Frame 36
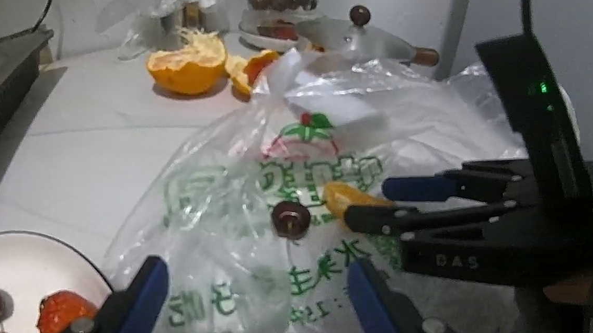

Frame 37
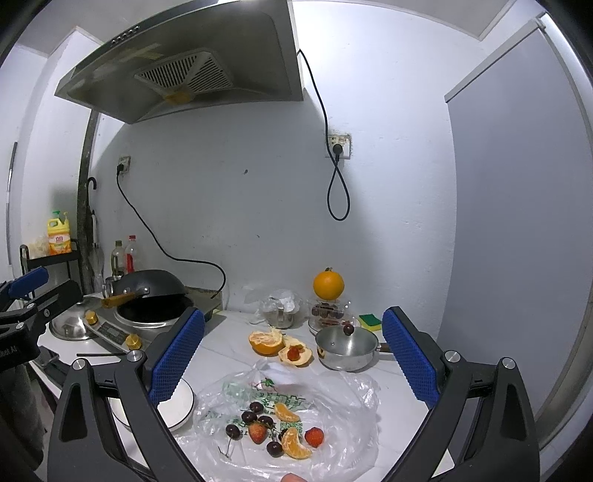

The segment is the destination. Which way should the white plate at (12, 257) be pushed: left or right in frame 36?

Right.

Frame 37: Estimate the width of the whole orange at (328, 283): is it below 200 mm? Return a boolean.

True

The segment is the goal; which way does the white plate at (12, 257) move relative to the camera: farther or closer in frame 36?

Farther.

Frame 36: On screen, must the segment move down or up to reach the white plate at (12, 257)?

Down.

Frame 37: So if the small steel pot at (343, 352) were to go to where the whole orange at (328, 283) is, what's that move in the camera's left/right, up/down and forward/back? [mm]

Left: 24 mm / up: 162 mm / forward: 130 mm.

